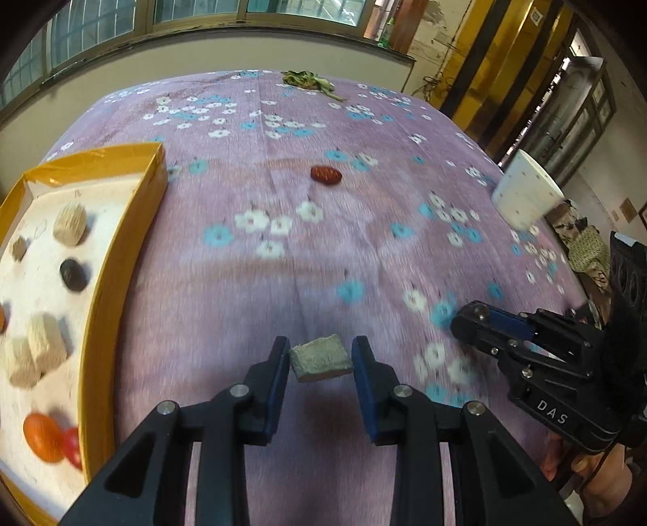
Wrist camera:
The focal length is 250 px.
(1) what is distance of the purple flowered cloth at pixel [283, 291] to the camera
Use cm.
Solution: 16.1 cm
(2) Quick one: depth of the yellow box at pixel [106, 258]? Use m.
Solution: 0.101 m
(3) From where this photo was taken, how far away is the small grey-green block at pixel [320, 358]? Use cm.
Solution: 10.2 cm
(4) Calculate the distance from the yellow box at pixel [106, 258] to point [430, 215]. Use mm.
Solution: 281 mm
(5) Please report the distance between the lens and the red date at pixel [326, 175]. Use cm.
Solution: 21.8 cm
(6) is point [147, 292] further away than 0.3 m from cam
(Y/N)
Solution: N
